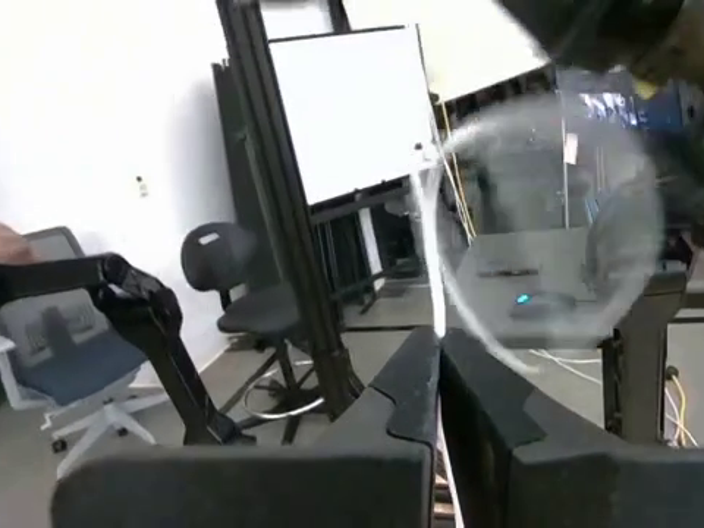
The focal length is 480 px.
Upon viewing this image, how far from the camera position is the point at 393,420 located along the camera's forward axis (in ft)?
0.209

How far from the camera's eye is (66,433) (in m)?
2.534

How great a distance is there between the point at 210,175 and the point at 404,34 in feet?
4.865

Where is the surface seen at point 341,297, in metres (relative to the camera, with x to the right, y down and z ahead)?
(-0.064, 0.214, 3.090)

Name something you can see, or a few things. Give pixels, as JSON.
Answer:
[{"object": "spool", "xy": [547, 220]}, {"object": "thin white cord", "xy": [431, 251]}]

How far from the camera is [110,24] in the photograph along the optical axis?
2637 millimetres

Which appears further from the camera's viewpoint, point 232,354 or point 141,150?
point 232,354

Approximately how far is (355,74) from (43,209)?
5.954 ft

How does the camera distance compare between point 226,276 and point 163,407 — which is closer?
point 226,276

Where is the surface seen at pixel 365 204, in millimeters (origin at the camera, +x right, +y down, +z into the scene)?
(95, -377, 3012)

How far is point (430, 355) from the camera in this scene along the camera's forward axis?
8.8 cm

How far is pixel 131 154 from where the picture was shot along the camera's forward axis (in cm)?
272.3

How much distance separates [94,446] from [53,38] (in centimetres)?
205.6

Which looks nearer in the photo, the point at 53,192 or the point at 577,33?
the point at 577,33

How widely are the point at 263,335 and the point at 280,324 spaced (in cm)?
7.9

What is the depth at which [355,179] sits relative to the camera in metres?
2.924

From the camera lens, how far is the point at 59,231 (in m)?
2.346

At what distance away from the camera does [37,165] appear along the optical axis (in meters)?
2.484
